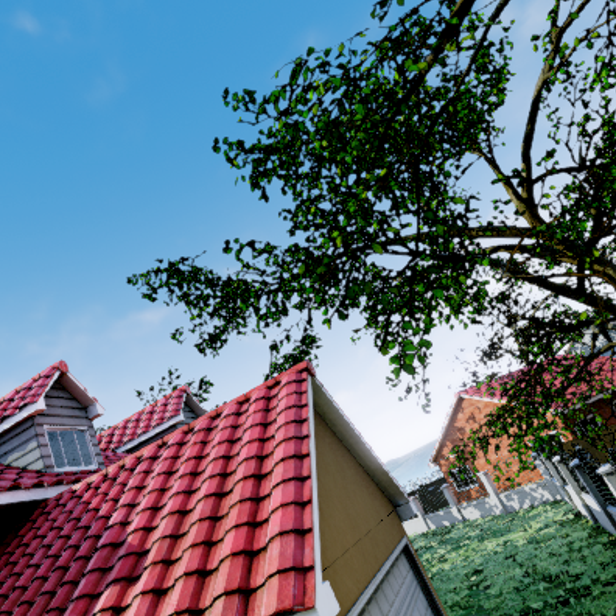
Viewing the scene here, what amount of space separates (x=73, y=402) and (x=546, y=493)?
23330 mm

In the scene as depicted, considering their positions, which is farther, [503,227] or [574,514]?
[574,514]

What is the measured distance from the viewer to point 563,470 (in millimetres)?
18755

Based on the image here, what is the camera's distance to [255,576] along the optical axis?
4.22 m

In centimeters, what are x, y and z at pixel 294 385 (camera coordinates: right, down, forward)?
(-24, 116, 723)

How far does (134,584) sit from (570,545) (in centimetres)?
1714

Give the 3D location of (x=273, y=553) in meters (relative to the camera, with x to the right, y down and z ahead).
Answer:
(-0.33, 2.20, 4.28)

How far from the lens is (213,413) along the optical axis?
7.94m

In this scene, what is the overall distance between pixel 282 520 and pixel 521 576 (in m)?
13.4

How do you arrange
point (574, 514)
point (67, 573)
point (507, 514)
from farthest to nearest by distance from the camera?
point (507, 514), point (574, 514), point (67, 573)

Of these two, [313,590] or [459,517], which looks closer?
[313,590]

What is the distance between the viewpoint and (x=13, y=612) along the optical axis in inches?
227

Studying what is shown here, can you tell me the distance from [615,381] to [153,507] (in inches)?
1212

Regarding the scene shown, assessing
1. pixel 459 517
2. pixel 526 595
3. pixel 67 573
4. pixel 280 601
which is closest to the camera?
pixel 280 601

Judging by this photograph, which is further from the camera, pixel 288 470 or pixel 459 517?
pixel 459 517

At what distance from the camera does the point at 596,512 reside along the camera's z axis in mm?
17281

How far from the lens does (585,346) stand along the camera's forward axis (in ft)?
161

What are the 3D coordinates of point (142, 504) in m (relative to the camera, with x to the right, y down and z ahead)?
(-2.27, 2.71, 6.35)

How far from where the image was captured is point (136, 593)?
185 inches

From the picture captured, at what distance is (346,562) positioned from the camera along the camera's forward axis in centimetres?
571

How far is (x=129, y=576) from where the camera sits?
513 centimetres

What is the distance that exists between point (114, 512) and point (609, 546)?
15.0m

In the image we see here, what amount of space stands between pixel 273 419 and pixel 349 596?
2339 millimetres
